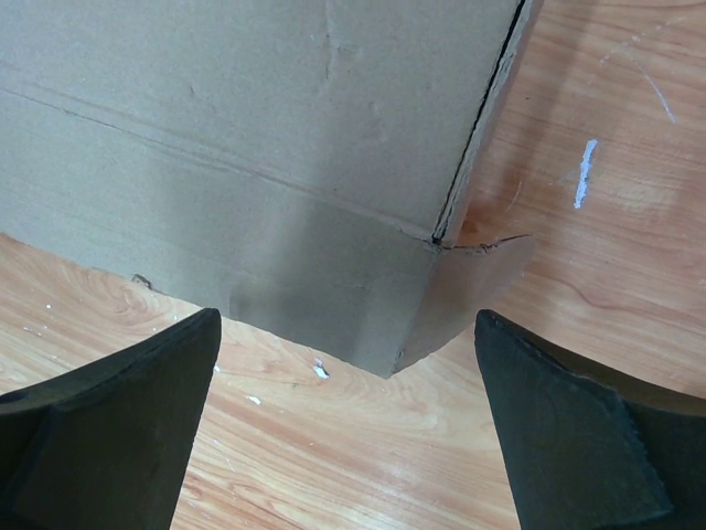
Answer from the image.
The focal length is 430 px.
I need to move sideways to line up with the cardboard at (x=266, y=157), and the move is 2 cm to the left.
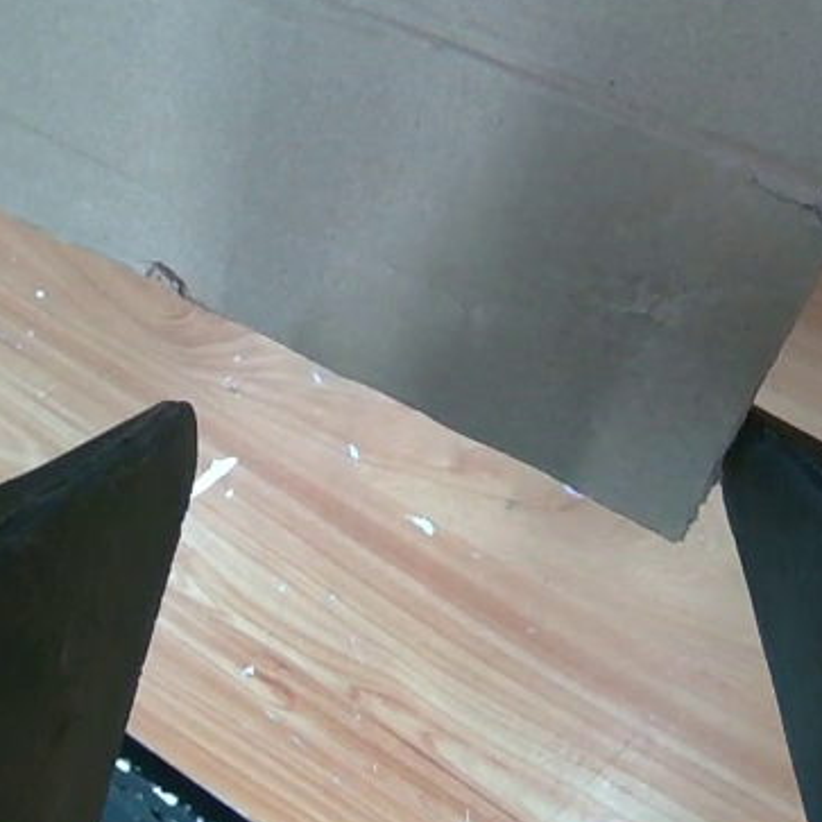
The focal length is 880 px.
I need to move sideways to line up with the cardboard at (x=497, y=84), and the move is 1 cm to the right.
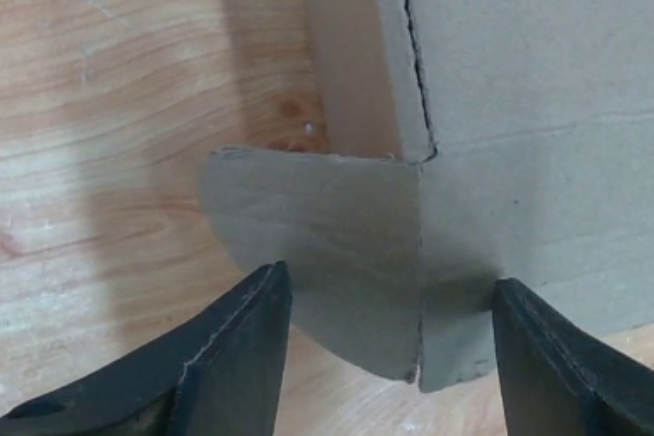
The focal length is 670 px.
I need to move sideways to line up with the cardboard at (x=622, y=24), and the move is 5 cm to the right.
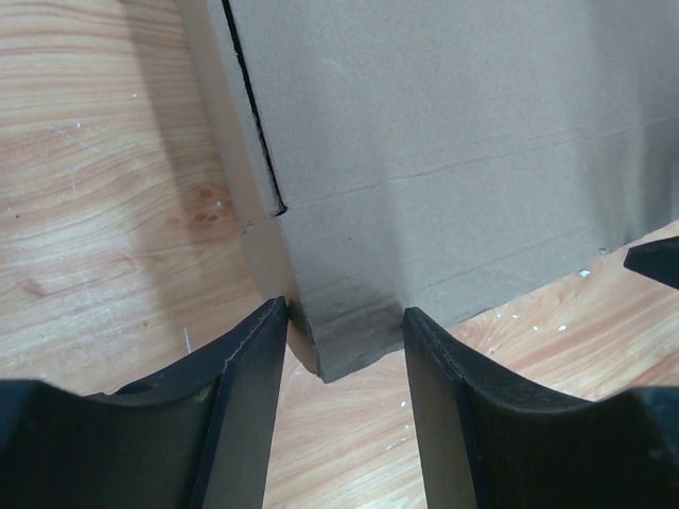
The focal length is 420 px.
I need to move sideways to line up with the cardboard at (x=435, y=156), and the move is 4 cm to the right.
